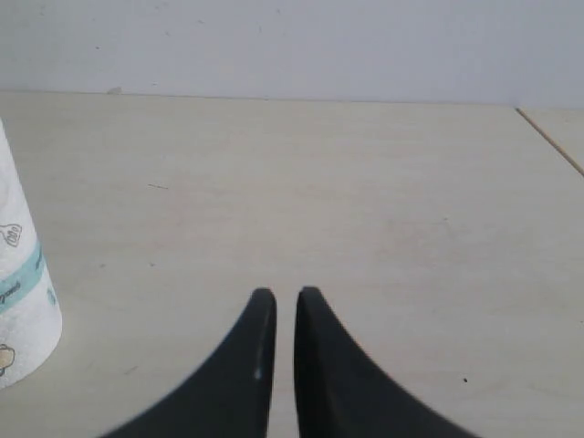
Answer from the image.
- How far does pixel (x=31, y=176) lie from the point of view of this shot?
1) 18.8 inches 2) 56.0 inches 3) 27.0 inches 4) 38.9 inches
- 1)
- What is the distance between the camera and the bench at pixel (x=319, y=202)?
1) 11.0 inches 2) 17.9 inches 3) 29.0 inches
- 2)
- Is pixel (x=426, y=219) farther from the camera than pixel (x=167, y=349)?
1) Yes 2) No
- 1)
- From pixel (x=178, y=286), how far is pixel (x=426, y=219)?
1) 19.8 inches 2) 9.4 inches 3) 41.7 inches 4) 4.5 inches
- 2)
